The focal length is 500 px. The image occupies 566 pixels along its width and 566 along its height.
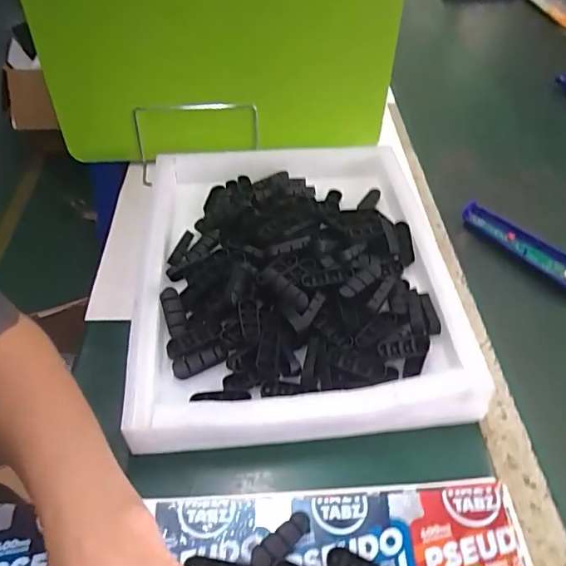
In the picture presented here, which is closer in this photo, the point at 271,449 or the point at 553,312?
the point at 271,449

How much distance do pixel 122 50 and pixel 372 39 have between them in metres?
0.242

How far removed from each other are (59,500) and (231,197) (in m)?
0.359

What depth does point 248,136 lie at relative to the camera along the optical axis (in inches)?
27.54

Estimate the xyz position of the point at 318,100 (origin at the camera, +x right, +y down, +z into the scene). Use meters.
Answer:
(0.043, -0.219, 0.607)

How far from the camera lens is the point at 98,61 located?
1.692ft

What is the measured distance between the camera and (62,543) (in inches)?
10.27

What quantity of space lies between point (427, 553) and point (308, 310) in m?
0.208

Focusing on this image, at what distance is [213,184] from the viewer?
0.607 m

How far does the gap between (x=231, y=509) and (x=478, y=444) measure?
0.204 m

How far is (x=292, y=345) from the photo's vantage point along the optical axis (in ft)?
1.383

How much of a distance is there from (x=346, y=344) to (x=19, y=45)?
2120 mm

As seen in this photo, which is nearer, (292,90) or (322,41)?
(322,41)

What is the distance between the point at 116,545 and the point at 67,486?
0.050 meters

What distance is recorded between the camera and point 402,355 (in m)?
0.415

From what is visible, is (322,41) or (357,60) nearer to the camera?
(322,41)

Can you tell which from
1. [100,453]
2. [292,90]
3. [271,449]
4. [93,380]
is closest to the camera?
[100,453]

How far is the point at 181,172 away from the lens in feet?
2.052

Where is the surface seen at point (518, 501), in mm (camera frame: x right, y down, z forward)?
(178, 165, 367)

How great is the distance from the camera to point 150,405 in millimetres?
371

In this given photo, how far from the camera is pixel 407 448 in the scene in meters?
0.392

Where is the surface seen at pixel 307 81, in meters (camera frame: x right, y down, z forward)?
(0.028, -0.221, 0.555)

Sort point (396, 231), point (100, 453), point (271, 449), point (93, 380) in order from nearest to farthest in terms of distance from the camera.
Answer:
point (100, 453), point (271, 449), point (93, 380), point (396, 231)
